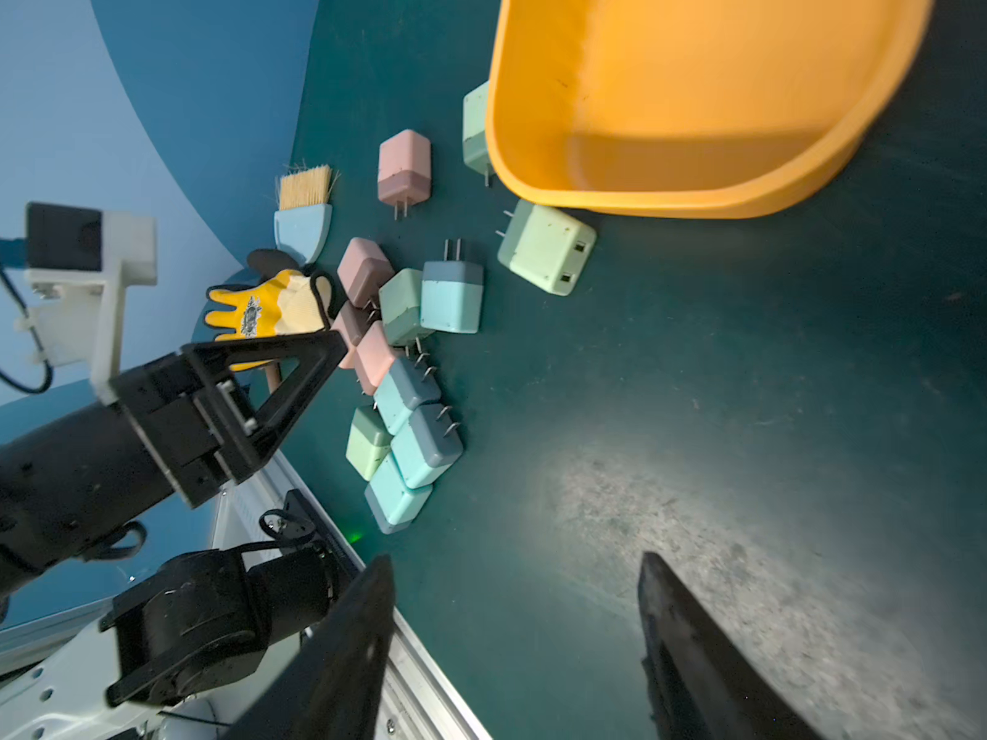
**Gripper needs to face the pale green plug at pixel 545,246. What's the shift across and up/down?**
Right 1.6 centimeters; up 3.3 centimeters

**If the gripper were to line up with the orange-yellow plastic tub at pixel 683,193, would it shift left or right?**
Right

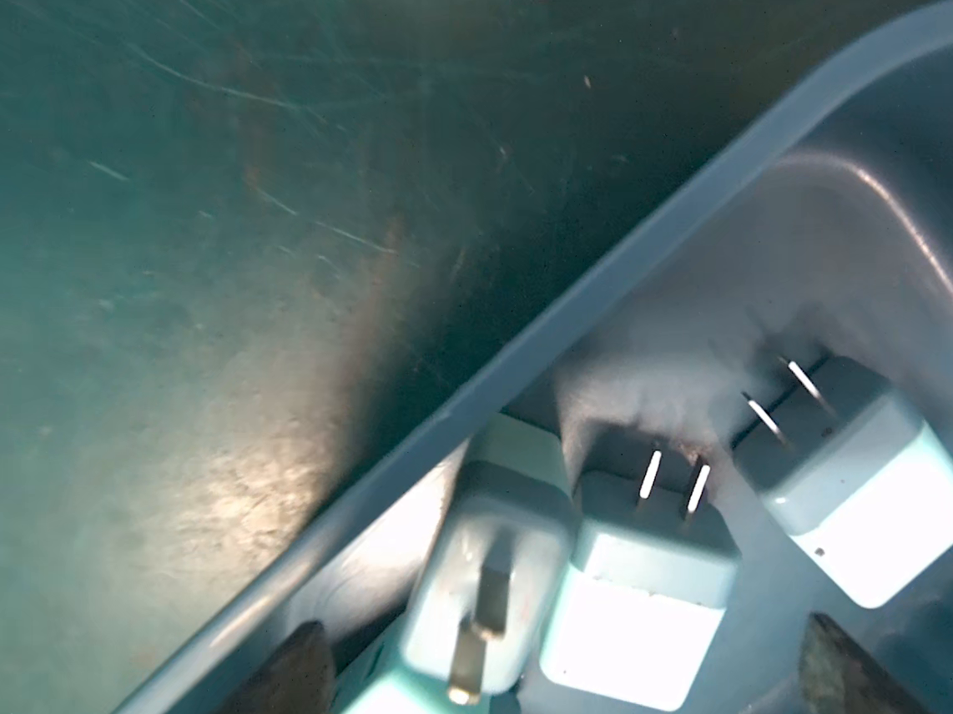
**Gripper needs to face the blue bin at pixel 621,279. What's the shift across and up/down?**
Right 0.5 centimeters; up 5.8 centimeters

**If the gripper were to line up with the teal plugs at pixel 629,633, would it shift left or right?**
Right

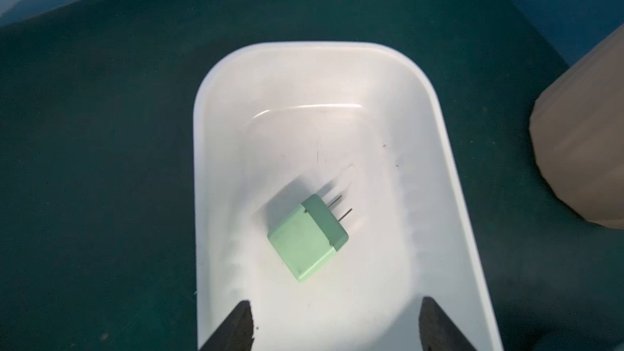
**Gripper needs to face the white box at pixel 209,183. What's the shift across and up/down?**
Left 7.3 centimeters; up 0.3 centimeters

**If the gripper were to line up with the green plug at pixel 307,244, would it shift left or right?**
Left

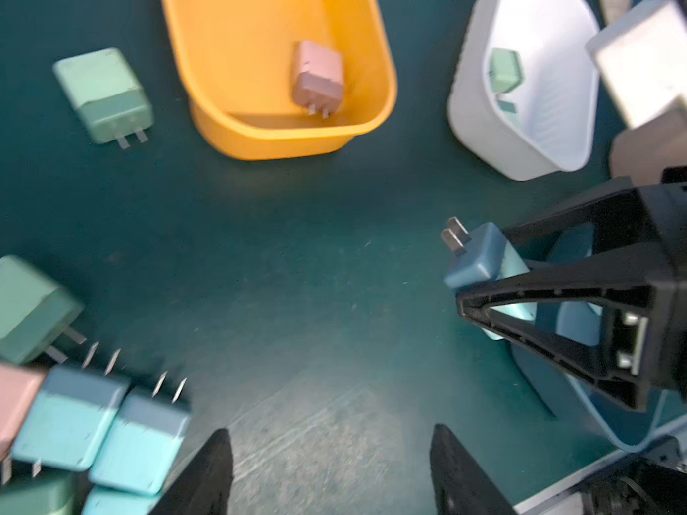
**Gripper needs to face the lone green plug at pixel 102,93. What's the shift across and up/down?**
Left 15.0 centimeters; up 6.8 centimeters

